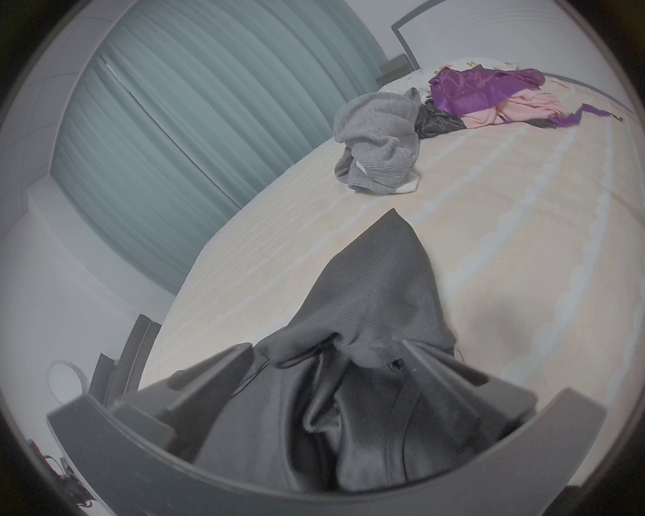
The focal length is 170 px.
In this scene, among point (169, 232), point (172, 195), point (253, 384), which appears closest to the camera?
point (253, 384)

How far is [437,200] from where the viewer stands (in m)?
0.167

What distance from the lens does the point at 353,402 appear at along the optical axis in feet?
0.314

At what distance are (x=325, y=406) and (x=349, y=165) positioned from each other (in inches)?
15.03

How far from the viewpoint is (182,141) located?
95.1 cm

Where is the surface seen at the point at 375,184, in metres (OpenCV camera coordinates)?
(0.073, -0.100, 0.222)

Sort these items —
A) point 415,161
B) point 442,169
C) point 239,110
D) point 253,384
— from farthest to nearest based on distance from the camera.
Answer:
point 239,110 > point 415,161 > point 442,169 > point 253,384

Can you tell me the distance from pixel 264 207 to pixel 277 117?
90.9 cm

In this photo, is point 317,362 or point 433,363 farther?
point 317,362

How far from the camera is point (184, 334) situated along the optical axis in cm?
36.4

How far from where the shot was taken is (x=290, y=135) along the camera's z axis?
1116mm

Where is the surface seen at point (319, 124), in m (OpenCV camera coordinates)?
(-0.013, -0.992, 1.100)

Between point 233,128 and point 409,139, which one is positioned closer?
point 409,139

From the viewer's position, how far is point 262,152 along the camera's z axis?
1.156m

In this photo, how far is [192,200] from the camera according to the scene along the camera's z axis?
1250 mm

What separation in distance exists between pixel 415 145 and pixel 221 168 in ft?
4.616

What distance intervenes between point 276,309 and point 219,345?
13.6cm

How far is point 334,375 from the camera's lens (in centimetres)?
11.4

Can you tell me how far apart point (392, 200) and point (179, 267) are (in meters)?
2.244

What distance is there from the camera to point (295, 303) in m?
0.199

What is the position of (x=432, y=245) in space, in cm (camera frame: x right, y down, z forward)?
(10.0, -1.2, 14.1)

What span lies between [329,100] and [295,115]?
0.908 feet
